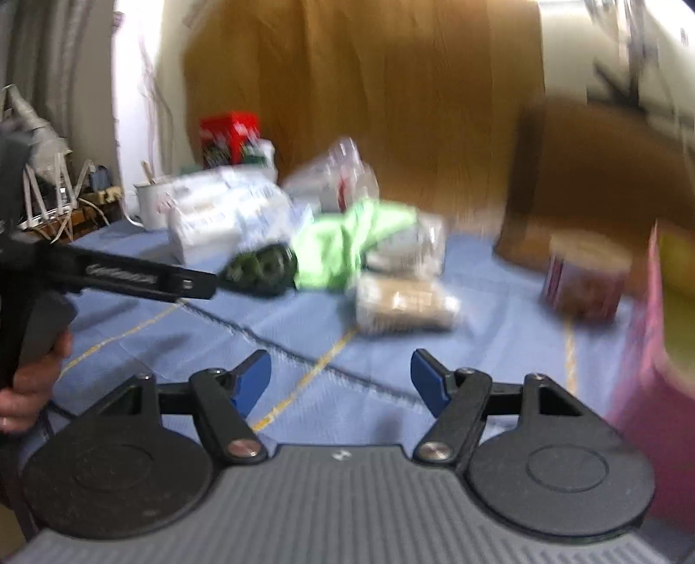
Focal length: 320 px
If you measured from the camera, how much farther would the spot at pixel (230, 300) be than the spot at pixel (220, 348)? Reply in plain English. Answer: by 58mm
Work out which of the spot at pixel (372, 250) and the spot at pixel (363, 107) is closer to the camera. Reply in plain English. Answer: That would be the spot at pixel (372, 250).
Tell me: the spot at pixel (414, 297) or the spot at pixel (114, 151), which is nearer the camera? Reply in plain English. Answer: Pretty sure it's the spot at pixel (414, 297).
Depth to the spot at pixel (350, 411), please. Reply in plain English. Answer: The depth is 160mm.
